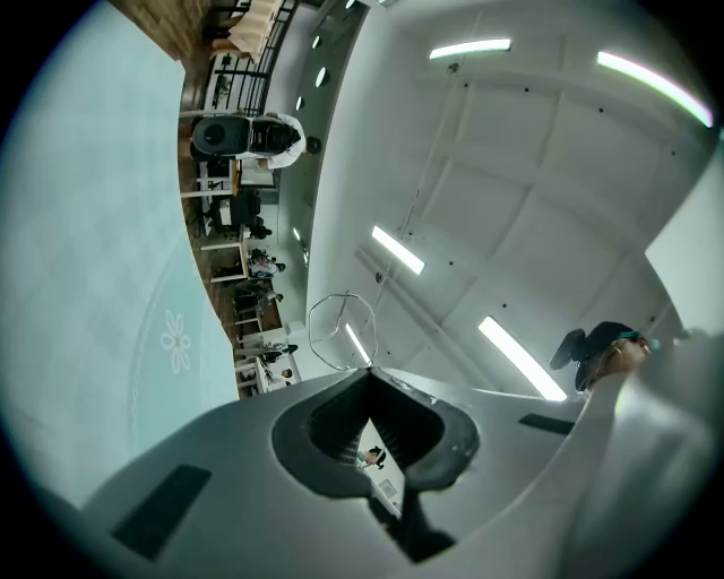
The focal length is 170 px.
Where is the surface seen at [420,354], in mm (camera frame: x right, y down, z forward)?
(1113, 1387, 3243)

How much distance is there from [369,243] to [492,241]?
2694 mm

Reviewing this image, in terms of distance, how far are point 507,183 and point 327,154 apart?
117.52 inches

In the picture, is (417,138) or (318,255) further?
(318,255)

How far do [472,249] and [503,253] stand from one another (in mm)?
493

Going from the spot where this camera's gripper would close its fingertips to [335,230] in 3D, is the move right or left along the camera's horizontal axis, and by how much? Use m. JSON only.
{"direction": "left", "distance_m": 0.685}

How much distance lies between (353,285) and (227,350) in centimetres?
422.2

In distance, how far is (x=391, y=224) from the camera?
3.612 meters

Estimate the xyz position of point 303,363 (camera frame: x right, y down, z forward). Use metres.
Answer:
(-1.550, 1.948, 3.945)

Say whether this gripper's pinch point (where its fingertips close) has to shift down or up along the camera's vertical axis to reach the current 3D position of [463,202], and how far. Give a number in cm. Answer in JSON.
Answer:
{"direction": "up", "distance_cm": 141.2}

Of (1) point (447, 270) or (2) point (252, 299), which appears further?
(2) point (252, 299)

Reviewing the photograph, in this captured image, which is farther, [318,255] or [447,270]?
[318,255]

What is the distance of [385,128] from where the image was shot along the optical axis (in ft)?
8.922

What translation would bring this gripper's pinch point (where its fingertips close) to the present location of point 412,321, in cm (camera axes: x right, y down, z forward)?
(88.4, 62.0, 303.6)

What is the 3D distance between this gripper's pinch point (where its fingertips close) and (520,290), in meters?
2.761

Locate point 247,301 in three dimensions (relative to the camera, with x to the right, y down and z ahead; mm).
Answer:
(-3261, 415, 4159)

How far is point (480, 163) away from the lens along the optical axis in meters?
2.005

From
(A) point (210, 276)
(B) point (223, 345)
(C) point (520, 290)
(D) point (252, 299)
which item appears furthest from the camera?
(D) point (252, 299)

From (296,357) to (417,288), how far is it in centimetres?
337.0

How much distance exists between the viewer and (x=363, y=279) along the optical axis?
4472mm

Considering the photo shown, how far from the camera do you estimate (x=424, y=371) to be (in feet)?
10.412

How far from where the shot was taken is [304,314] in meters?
4.708

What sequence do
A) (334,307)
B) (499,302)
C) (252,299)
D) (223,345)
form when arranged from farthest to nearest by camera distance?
(334,307)
(252,299)
(499,302)
(223,345)

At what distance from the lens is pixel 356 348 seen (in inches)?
174.58

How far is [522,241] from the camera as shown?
1791 millimetres

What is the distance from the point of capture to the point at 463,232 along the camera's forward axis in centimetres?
247.8

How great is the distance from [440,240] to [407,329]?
6.261ft
